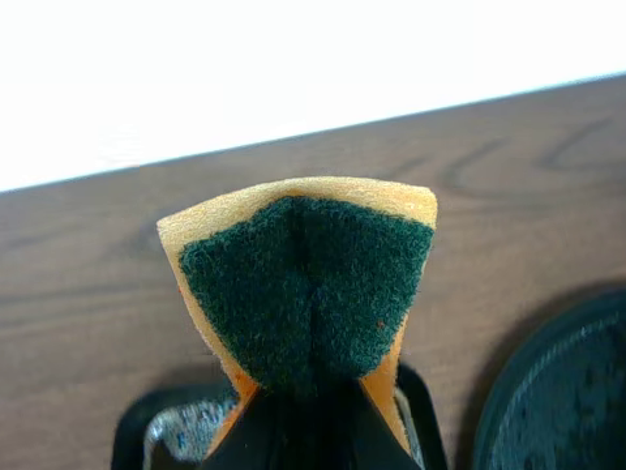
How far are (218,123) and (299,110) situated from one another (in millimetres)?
78

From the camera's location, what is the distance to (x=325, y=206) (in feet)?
0.264

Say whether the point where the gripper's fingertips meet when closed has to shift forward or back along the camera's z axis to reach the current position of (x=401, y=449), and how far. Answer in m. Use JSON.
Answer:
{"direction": "back", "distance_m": 0.031}

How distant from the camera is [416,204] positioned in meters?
0.083

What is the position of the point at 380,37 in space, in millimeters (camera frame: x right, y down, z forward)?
(59, -173, 370)

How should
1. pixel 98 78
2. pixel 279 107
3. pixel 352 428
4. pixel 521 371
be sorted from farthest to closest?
pixel 279 107
pixel 98 78
pixel 521 371
pixel 352 428

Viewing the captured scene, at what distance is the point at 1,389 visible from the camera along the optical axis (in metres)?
0.296

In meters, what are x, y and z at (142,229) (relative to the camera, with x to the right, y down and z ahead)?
(-0.151, -0.005, 0.374)

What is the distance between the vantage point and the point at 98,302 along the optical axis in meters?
0.335

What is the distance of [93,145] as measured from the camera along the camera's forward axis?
1.259 ft

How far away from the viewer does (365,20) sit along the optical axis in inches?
13.91

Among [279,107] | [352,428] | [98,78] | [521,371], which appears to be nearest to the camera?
[352,428]

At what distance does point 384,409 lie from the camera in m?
0.089

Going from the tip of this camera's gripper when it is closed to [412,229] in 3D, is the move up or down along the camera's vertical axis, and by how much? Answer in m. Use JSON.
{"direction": "up", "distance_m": 0.035}

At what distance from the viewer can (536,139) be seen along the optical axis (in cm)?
43.4

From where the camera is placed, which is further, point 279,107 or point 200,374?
point 279,107

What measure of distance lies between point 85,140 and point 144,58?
102 millimetres

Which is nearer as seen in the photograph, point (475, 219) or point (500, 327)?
point (500, 327)

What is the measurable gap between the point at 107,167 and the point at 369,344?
39.6cm

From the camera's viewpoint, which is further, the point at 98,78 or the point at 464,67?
the point at 464,67

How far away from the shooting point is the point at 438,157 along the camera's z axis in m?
0.421

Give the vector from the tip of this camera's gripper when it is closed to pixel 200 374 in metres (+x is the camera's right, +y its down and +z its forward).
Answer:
(-0.079, 0.065, 0.207)

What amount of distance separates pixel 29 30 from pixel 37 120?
0.080 metres

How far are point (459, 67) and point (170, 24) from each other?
0.274 metres

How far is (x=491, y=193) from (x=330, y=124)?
0.171 metres

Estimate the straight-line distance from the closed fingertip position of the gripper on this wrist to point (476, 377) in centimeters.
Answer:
24.4

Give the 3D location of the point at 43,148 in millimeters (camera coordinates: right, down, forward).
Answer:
(-240, -77, 374)
